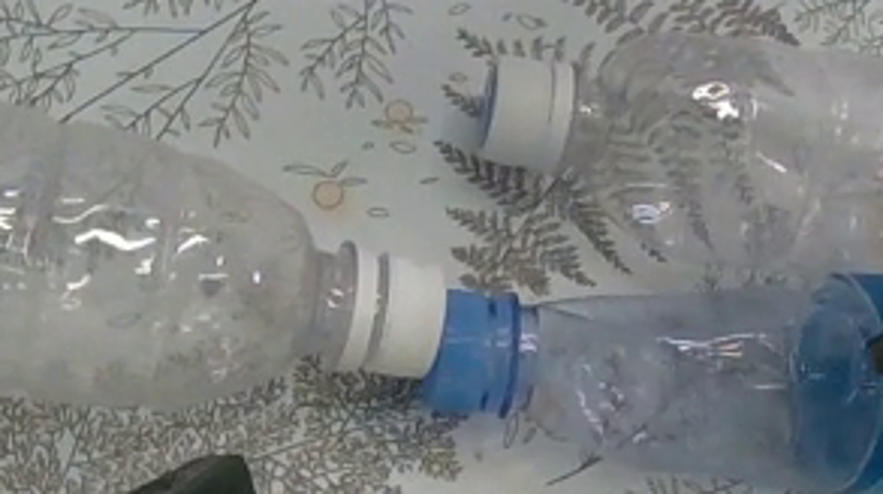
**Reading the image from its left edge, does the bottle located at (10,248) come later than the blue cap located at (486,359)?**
no

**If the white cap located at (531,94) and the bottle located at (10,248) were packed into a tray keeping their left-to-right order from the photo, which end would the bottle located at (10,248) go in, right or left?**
left

